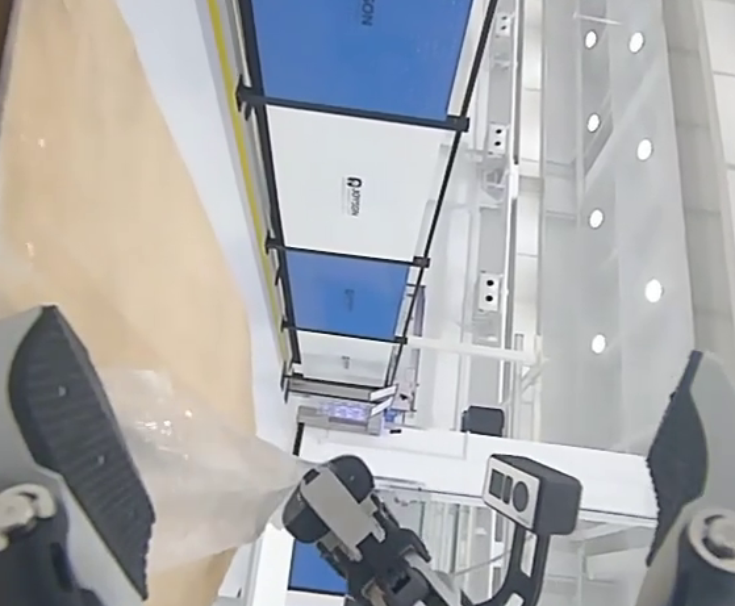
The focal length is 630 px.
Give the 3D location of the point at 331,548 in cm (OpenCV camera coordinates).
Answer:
(-2.0, 13.9, 34.8)

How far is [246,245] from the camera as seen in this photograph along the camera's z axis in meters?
3.87

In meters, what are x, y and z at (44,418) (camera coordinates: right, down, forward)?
(-0.046, 0.016, 0.088)

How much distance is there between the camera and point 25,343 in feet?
0.31

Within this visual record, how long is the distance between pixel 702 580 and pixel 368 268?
14.805 feet

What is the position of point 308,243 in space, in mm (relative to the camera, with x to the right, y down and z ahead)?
(-400, -409, 4374)

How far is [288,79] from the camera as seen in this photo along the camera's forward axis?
310.6 centimetres

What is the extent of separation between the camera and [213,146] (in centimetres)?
292.7

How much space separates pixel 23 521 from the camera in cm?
7.5

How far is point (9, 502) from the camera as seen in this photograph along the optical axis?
0.08 metres

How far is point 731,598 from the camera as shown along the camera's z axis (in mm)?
69

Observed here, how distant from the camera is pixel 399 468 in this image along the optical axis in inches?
278.29

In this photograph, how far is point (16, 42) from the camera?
12.5 cm
